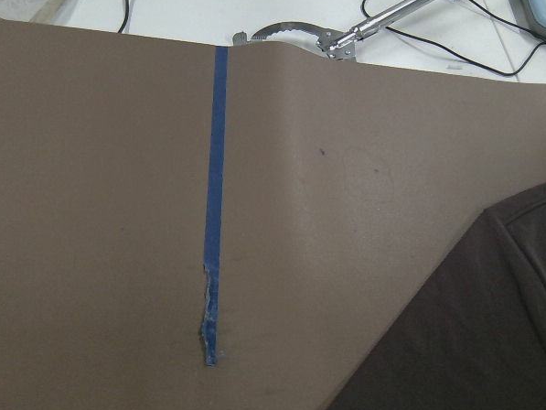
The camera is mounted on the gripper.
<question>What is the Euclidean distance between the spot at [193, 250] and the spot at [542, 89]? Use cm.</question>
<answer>About 36.5 centimetres</answer>
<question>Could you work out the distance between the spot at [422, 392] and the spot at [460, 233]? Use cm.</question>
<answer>About 11.8 centimetres</answer>
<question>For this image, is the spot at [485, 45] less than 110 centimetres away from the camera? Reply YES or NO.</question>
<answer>YES</answer>
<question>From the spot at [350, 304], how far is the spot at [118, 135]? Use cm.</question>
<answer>About 19.6 centimetres</answer>
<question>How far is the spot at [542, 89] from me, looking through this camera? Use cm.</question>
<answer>About 40.8 centimetres</answer>
